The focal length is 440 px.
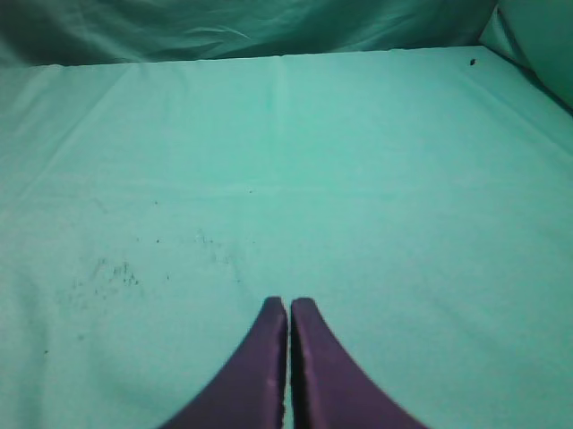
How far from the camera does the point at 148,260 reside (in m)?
0.334

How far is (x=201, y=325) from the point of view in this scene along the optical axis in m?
0.282

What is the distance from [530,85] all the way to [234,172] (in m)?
0.371

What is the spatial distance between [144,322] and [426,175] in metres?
0.263

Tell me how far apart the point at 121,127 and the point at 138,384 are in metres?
0.340

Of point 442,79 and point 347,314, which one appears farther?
point 442,79

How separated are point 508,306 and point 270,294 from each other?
152 millimetres

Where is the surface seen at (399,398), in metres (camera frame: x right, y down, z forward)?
(0.059, 0.106, 0.236)

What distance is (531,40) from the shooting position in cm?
53.0

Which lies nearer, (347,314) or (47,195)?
(347,314)

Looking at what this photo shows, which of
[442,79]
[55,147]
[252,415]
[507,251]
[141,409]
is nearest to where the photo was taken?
[252,415]

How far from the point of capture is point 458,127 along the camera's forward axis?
0.458m

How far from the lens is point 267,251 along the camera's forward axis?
332mm

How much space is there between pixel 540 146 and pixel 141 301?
0.379 m

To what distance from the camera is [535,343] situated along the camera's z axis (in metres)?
0.256

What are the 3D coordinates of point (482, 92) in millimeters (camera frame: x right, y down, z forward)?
(226, -125, 518)

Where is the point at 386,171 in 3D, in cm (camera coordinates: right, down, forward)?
(9.0, -2.6, 40.5)

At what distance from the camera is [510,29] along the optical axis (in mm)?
577

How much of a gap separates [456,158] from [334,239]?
0.160 meters

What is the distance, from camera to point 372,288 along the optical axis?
0.297 meters

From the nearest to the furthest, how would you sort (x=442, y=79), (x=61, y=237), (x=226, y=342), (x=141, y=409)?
1. (x=141, y=409)
2. (x=226, y=342)
3. (x=61, y=237)
4. (x=442, y=79)

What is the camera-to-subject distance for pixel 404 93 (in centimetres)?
53.0

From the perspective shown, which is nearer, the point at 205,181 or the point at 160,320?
the point at 160,320
